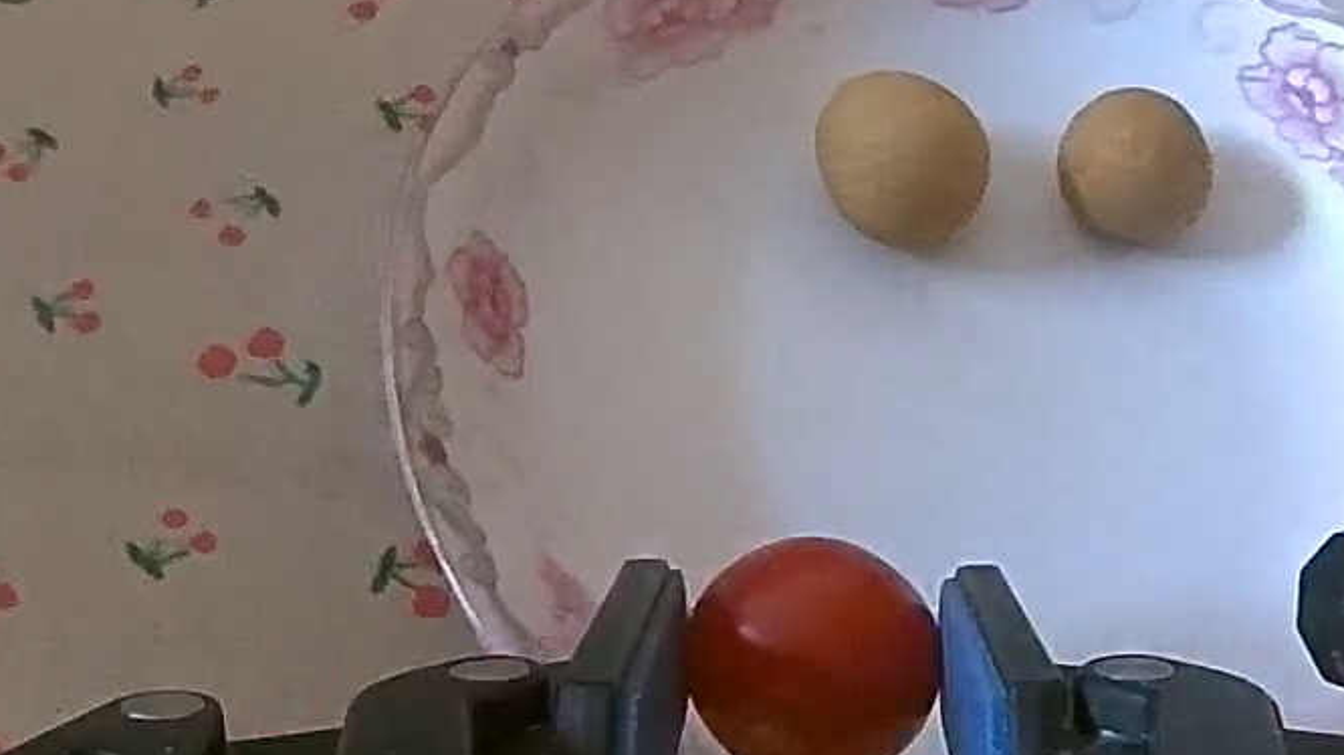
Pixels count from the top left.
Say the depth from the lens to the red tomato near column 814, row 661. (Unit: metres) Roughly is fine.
0.14
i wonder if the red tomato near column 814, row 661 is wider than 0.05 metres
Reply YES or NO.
NO.
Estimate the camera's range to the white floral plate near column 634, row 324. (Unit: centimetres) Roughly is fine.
22
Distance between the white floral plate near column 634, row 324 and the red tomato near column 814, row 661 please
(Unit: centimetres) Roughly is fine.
9
